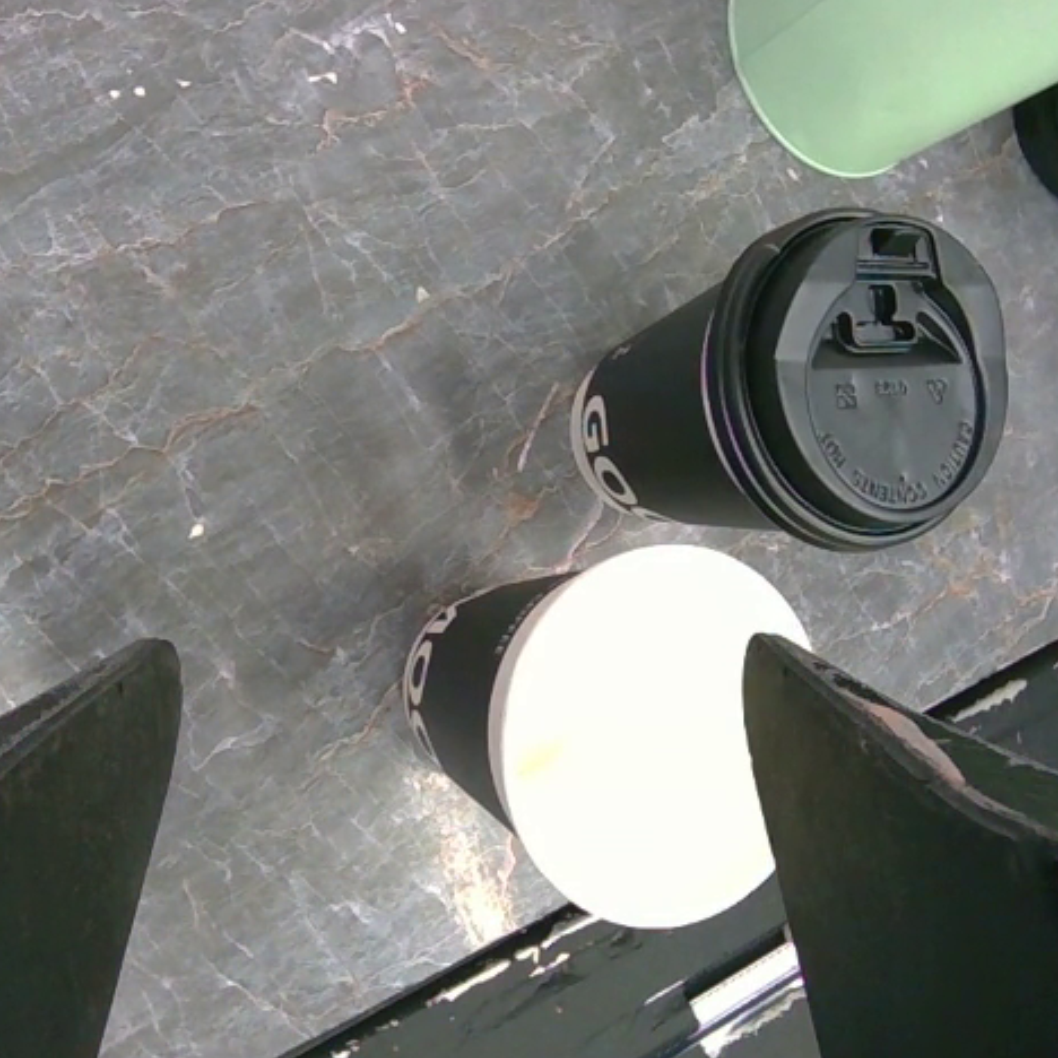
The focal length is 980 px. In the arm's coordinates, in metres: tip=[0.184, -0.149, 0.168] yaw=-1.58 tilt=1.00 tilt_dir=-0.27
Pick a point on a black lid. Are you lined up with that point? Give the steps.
Black lid: pixel (876, 349)
Going straight down, the gripper lands at: (266, 634)
Gap right in the picture ≈ 0.130 m
Gap up in the picture ≈ 0.072 m
Picture right, in the arm's axes = (cos(yaw), sin(yaw)) = (cos(-1.58), sin(-1.58)) = (-0.009, -1.000)
Picture up, in the arm's axes = (-sin(yaw), cos(yaw)) = (1.000, -0.009)
Move = gap right · picture right + gap up · picture up = 0.130 · (-0.009, -1.000) + 0.072 · (1.000, -0.009) = (0.071, -0.131) m
Target = tip + move = (0.184, -0.149) + (0.071, -0.131) = (0.255, -0.280) m
Distance to move = √(0.071² + (-0.131)²) = 0.149 m
Lined up (within 0.02 m)? 0.149 ≥ 0.02, so no
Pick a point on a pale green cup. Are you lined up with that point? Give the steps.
Pale green cup: pixel (876, 71)
Going straight down, the gripper lands at: (266, 634)
Gap right in the picture ≈ 0.197 m
Gap up in the picture ≈ 0.192 m
Picture right, in the arm's axes = (cos(yaw), sin(yaw)) = (cos(-1.58), sin(-1.58)) = (-0.009, -1.000)
Picture up, in the arm's axes = (-sin(yaw), cos(yaw)) = (1.000, -0.009)
Move = gap right · picture right + gap up · picture up = 0.197 · (-0.009, -1.000) + 0.192 · (1.000, -0.009) = (0.190, -0.199) m
Target = tip + move = (0.184, -0.149) + (0.190, -0.199) = (0.374, -0.348) m
Distance to move = √(0.190² + (-0.199)²) = 0.275 m
Lined up (within 0.02 m)? 0.275 ≥ 0.02, so no
